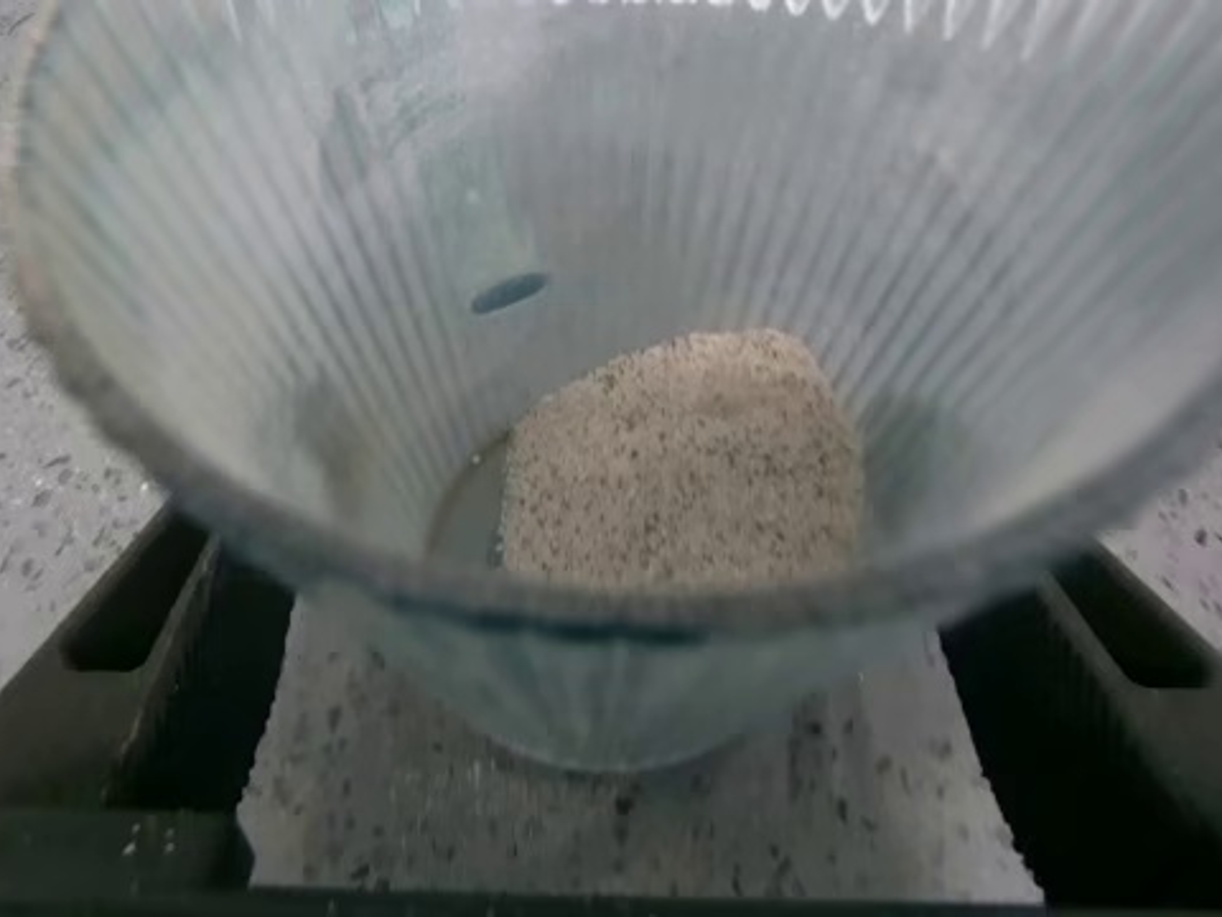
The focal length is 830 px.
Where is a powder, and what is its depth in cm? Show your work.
Pixel: (686, 459)
Edge pixels: (507, 457), (861, 457)
Size in pixels = 861 - 507 = 354 px
Real size ≈ 6.4 cm
Depth = focal length * real size / size in pixels = 830 * 6.4 / 354 = 15.0 cm
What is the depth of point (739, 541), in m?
0.143
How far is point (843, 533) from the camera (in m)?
0.140
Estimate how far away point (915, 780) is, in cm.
12.9
